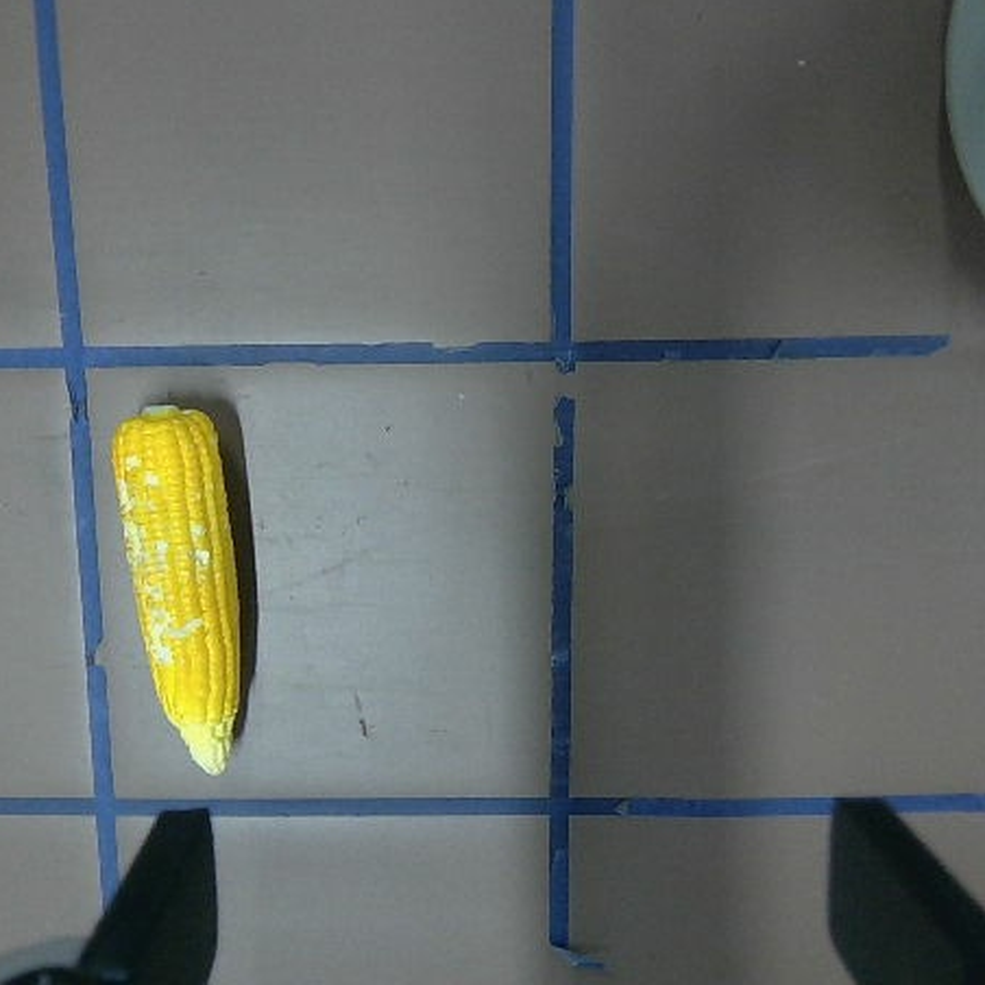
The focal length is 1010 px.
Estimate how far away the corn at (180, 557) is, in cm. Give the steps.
Actual size: about 18.3 cm
Endpoints: (158, 408), (214, 772)
Size in the image = sqrt((214 - 158)^2 + (772 - 408)^2) = 368 px
Depth = focal length * actual size / size in the image = 1010 * 18.3 / 368 = 50.2 cm
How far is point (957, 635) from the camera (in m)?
0.51
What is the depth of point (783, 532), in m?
0.50
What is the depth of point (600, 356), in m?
0.49
